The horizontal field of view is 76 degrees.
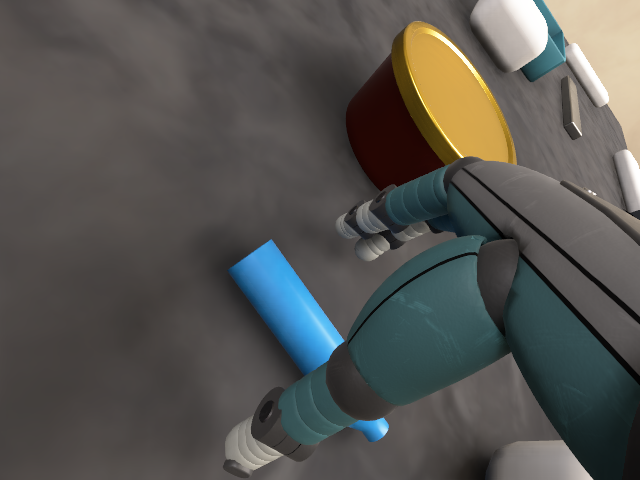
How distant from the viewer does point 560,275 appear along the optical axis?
0.062 m

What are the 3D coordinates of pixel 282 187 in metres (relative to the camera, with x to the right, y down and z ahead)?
(-0.017, -0.024, 0.191)

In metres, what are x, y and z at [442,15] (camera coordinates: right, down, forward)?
(0.133, -0.243, 0.444)

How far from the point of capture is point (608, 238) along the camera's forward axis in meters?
0.064

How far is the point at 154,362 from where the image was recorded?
12.7 cm

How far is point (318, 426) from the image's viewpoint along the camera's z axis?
9.7cm

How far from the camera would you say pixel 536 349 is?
61mm

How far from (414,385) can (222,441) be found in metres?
0.079

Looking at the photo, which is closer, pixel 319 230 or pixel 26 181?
pixel 26 181

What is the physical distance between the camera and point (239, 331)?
150 mm

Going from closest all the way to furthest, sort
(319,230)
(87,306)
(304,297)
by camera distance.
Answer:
(87,306)
(304,297)
(319,230)

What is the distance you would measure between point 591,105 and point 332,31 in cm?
86.7

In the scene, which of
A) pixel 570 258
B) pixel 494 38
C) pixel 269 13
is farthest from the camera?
pixel 494 38

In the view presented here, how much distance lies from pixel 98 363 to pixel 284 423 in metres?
0.058

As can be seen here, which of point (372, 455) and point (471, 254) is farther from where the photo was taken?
point (372, 455)

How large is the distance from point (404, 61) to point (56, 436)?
7.81 inches

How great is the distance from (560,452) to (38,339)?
0.206 m

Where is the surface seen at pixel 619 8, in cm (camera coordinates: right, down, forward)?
(189.9, -146.8, 260.0)

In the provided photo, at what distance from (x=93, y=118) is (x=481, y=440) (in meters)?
0.234

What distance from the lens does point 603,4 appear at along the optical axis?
2617 millimetres

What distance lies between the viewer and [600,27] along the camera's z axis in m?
2.696

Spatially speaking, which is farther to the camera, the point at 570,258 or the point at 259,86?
the point at 259,86

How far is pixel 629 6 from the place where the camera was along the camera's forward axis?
8.450 ft
